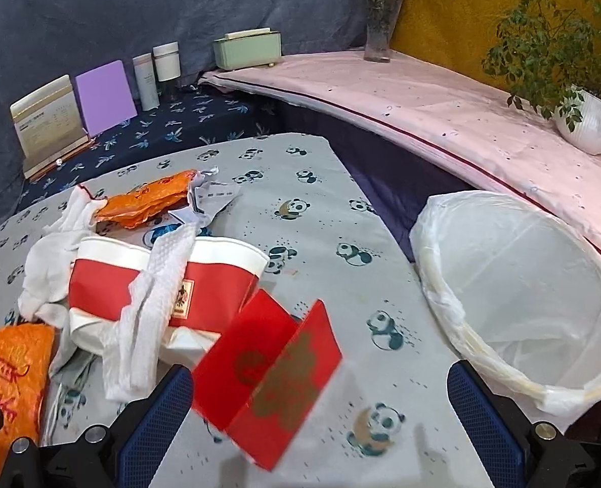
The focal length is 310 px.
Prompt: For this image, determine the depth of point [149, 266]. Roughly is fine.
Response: 21 centimetres.

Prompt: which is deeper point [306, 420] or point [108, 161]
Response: Point [108, 161] is more distant.

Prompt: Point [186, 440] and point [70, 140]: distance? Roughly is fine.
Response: 87 centimetres or so.

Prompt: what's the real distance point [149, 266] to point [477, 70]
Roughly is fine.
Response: The distance is about 114 centimetres.

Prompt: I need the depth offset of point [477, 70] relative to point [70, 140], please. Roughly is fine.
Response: Roughly 18 centimetres farther from the camera.

